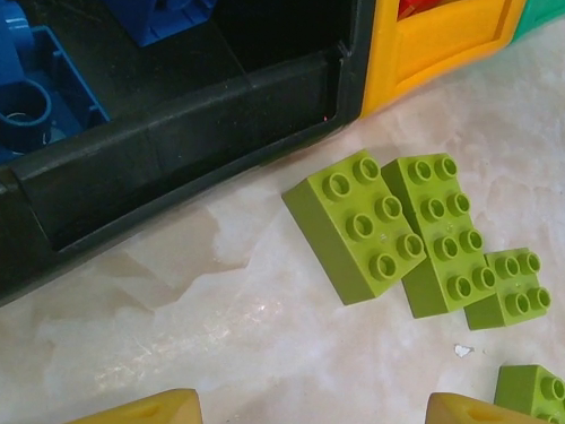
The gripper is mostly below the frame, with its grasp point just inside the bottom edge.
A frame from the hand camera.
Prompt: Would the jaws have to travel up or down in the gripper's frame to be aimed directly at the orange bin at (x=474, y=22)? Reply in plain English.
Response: To aim directly at the orange bin at (x=474, y=22), the end effector must shift, in its own frame, up.

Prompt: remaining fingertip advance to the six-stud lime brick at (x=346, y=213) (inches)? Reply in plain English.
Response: Moving straight along its axis, the tool tip reaches the level of the six-stud lime brick at (x=346, y=213) after 3.0in.

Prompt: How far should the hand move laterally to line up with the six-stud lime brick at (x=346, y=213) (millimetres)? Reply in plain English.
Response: The left/right displacement of the six-stud lime brick at (x=346, y=213) relative to the tool tip is 11mm right.

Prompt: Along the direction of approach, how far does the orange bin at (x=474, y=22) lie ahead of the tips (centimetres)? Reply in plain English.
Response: The gripper's remaining advance to be level with the orange bin at (x=474, y=22) is 14.3cm.

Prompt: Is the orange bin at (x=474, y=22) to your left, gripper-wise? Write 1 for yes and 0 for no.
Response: 0

